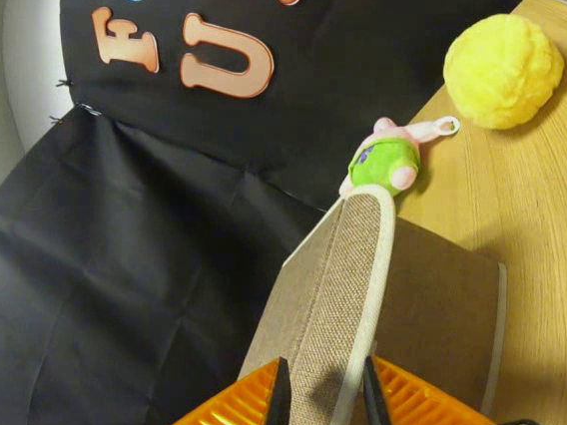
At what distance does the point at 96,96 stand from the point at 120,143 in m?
0.344

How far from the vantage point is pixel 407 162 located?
470 millimetres

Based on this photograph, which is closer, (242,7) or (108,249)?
(242,7)

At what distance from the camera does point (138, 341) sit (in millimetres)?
861

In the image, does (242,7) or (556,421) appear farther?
(242,7)

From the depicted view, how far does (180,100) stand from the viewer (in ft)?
3.587

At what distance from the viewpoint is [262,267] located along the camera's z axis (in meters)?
1.053

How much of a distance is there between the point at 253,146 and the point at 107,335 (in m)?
0.890

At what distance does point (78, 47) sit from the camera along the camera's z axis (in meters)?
1.012

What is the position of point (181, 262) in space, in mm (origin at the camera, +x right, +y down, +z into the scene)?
(-336, 183, 1021)

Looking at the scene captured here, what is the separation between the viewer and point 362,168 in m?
0.523

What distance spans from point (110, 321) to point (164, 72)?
37.63 inches

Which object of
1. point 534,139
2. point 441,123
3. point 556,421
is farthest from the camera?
point 441,123

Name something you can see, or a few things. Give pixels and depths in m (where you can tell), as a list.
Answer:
- desk (552,185): 0.224 m
- storage box (442,303)
- small plush toy (384,160): 0.491 m
- yellow ball (503,72): 0.235 m

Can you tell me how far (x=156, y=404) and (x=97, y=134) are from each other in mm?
1261

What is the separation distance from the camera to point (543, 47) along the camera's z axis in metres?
0.204

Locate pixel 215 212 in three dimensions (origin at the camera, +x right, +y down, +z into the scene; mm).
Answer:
(-242, -3, 1138)

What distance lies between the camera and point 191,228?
3.573 feet
